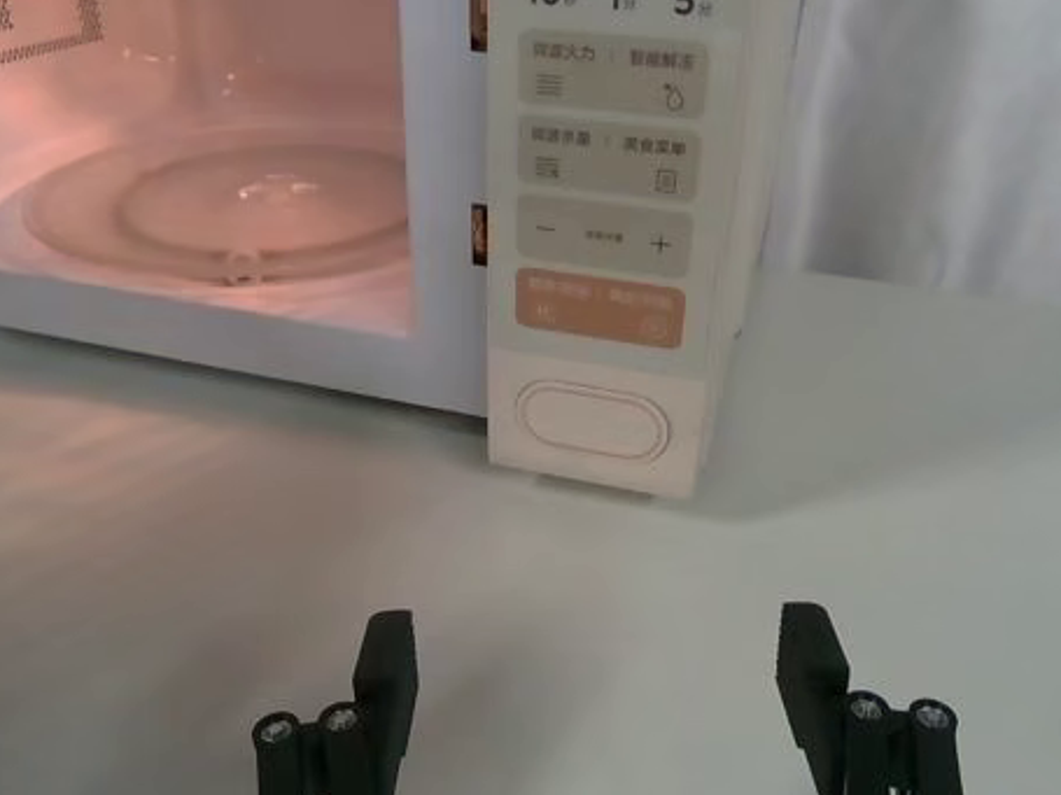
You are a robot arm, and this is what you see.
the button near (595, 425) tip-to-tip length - 57 millimetres.
